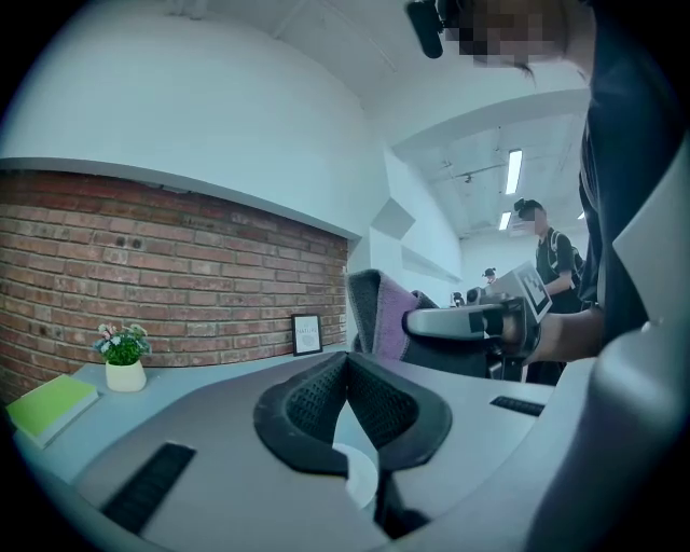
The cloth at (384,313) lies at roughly 15.2 cm from the camera.
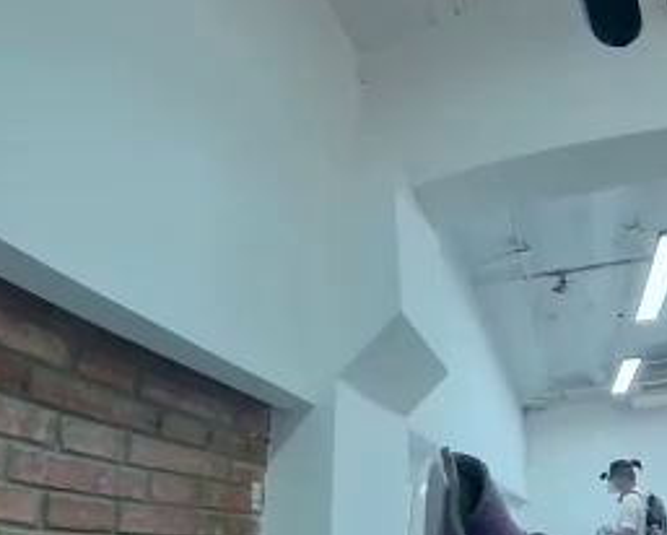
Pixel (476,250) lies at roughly 293.2 cm from the camera.
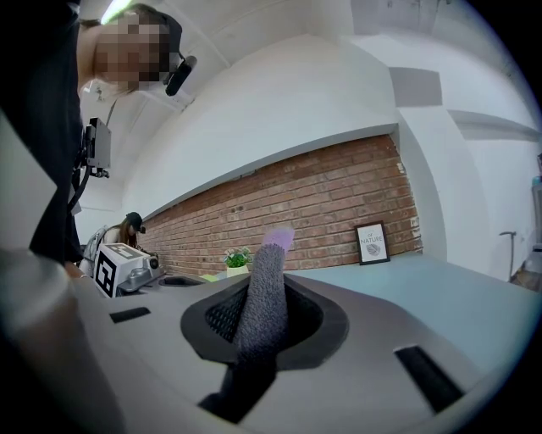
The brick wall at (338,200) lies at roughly 65.1 cm from the camera.
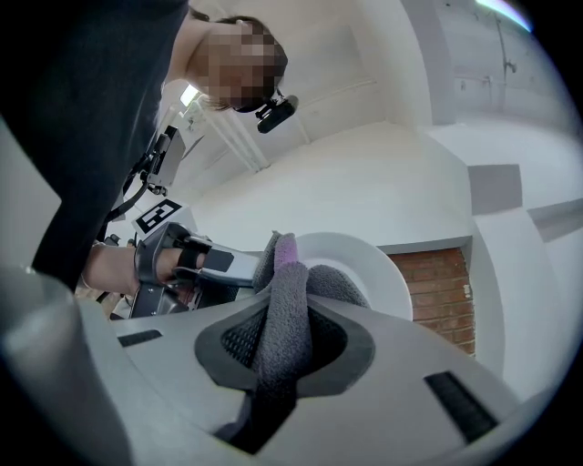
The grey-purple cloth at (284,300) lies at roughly 8.1 cm from the camera.
